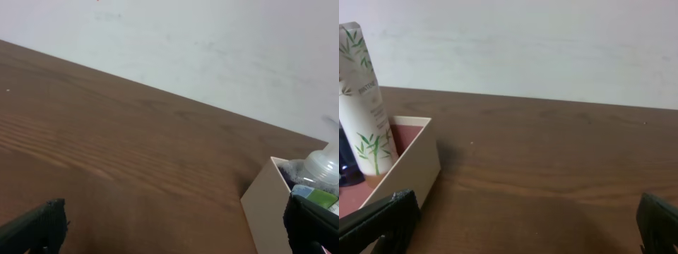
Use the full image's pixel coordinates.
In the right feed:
**The pale wall at pixel x=583, y=42 is how far from the camera?**
52.5 cm.

**Kindly provide the distance between pixel x=379, y=146 and pixel x=542, y=13.**
42.3 cm.

**Answer this for the image: pixel x=371, y=229 closer to the camera than the tube at pixel x=361, y=98? Yes or no?**
Yes.

**Verify: pixel x=446, y=117 has smaller depth from the camera than pixel x=379, y=146. Yes or no?**
No.

**Need the farther of pixel x=500, y=63 and pixel x=542, y=13 from the camera.**
Pixel x=500, y=63.

**How far from the camera would you say pixel x=566, y=29 is?**
51.7 cm.

**Tell me the distance between the camera and pixel x=397, y=201.**
8.5 cm.

